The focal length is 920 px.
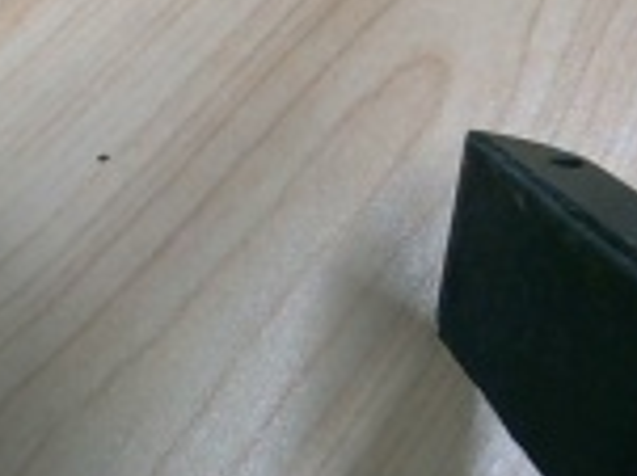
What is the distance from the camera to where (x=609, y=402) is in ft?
0.262

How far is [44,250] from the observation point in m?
0.106

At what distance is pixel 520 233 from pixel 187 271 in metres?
0.039

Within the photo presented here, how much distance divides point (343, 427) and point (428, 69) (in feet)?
0.168

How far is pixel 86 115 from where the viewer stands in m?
0.115

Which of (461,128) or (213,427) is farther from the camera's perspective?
(461,128)

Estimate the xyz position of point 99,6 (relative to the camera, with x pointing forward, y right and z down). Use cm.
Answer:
(12.2, -3.0, -3.2)

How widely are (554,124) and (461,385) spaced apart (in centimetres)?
3.9

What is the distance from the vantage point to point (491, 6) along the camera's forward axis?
13.6 cm

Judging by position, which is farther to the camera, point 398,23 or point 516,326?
point 398,23

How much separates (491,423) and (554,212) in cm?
3.4

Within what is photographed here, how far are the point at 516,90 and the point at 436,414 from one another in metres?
0.047

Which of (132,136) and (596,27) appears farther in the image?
(596,27)

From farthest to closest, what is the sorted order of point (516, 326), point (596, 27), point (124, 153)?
point (596, 27) > point (124, 153) > point (516, 326)

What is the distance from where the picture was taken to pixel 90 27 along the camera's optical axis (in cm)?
12.0

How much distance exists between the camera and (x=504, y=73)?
0.132 meters

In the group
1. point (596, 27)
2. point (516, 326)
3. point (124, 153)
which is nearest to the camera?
point (516, 326)

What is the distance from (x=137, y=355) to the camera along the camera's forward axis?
0.340 feet

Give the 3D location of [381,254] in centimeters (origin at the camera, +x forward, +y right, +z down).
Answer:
(11.6, 0.7, 0.2)

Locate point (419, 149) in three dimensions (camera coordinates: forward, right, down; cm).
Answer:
(12.4, 1.2, -1.1)

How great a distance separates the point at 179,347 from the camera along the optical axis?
0.345ft

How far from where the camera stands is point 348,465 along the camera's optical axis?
0.105 metres

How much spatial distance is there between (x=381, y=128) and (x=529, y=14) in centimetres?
3.0
